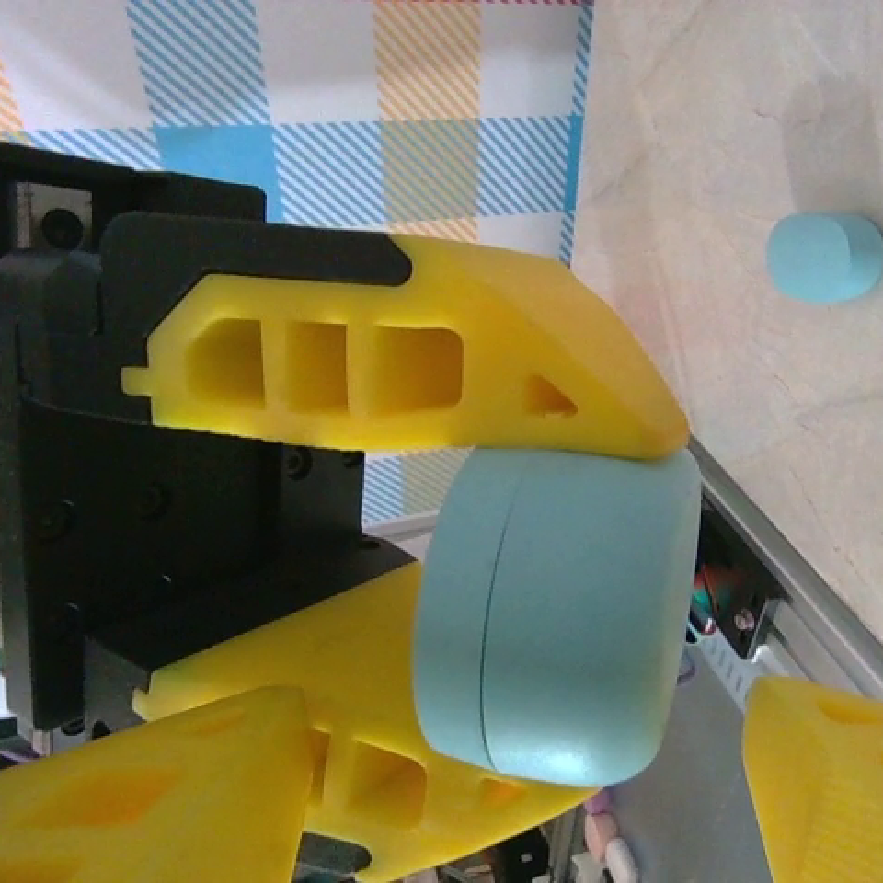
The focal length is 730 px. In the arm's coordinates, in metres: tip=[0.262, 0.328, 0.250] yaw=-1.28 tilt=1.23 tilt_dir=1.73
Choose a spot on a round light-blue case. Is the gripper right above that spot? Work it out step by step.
Round light-blue case: pixel (561, 617)
Spot straight below the gripper: (527, 716)
Gap right in the picture ~ 0.014 m
Gap up in the picture ~ 0.024 m
Picture right, in the arm's axes = (cos(yaw), sin(yaw)) = (cos(-1.28), sin(-1.28)) = (0.287, -0.958)
Picture up, in the arm's axes = (-sin(yaw), cos(yaw)) = (0.958, 0.287)
Move = gap right * picture right + gap up * picture up = 0.014 * (0.287, -0.958) + 0.024 * (0.958, 0.287) = (0.027, -0.007) m
Goal = tip + move = (0.262, 0.328) + (0.027, -0.007) = (0.289, 0.321) m
Distance to move = sqrt(0.027**2 + (-0.007)**2) = 0.028 m
Lined up (within 0.02 m)? 0.028 >= 0.02, so no
